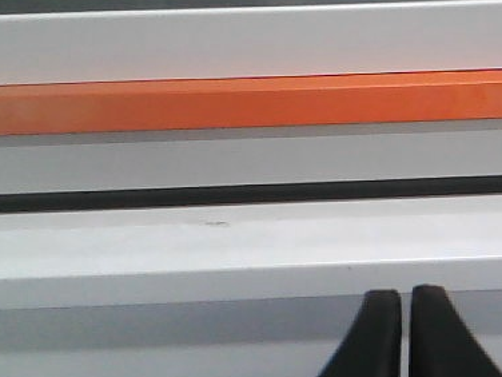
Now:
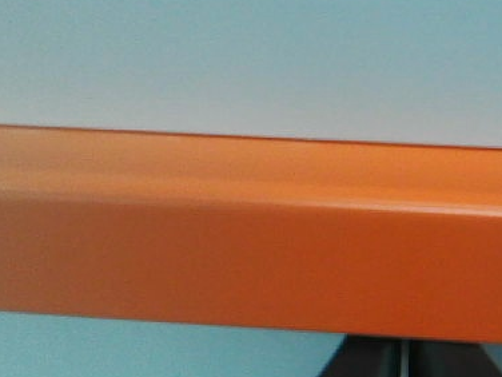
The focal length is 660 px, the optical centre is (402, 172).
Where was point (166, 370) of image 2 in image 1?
[160, 183]
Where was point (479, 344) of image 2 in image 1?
on the gripper
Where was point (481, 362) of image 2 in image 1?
on the gripper
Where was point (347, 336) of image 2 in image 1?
on the gripper
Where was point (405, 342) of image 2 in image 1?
on the gripper
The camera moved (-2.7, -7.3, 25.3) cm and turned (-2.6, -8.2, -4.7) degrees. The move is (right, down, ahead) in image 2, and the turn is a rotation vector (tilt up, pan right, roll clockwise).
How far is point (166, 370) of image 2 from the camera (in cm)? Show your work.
Same point in image 1: (160, 183)
Lens distortion: small
With the camera's turn undone = (160, 183) rotated by (2.6, 8.2, 4.7) degrees = (263, 138)
Shift in y = 138 - 370 = -232 px
Pixels from centre = 138 - 172 = -34 px
Depth = (focal length · move down - pixels from centre · move ahead) / shift = (660 · (-7.3) - (-34) · 25.3) / (-232) = (-4818 - (-860.2)) / (-232) = -3957.8 / (-232) = 17.1 cm
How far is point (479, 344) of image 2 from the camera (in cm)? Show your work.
Same point in image 1: it moves with the camera, so can't triangulate
Estimated depth ≈ 9.4 cm
